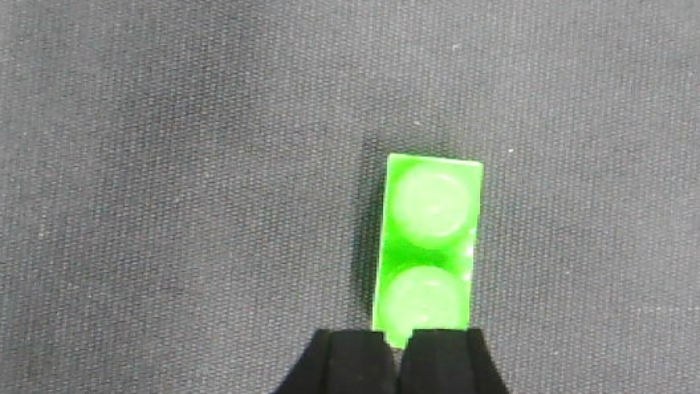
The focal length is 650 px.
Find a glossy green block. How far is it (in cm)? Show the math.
Pixel: (432, 195)
Endpoints: (380, 248), (472, 257)
Size in pixels = √((472 - 380)² + (257 - 248)²) = 92 px
True size ≈ 3.0 cm
Distance from the camera = focal length · true size / size in pixels = 650 · 3.0 / 92 = 21.2 cm
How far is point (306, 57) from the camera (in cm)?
24.5
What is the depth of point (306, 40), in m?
0.245
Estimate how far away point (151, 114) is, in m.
0.240
